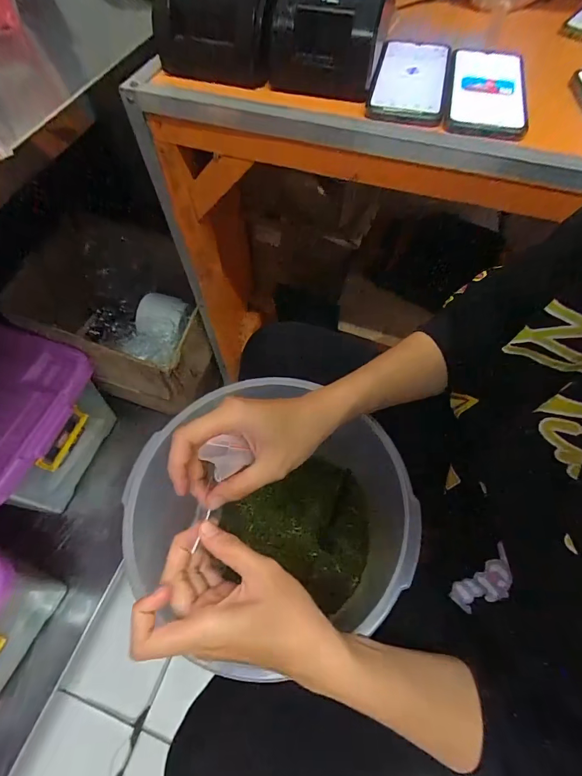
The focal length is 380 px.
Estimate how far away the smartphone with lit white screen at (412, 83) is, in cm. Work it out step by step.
Opposite edges: (411, 42), (401, 122)
True size ≈ 9.1 cm
Size in the image = √((411 − 401)² + (122 − 42)²) = 81 px
Depth = focal length × true size / size in the image = 380 × 9.1 / 81 = 42.7 cm
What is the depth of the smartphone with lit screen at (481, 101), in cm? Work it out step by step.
Opposite edges: (485, 51), (485, 136)
True size ≈ 9.4 cm
Size in the image = 136 − 51 = 85 px
Depth = focal length × true size / size in the image = 380 × 9.4 / 85 = 42.0 cm
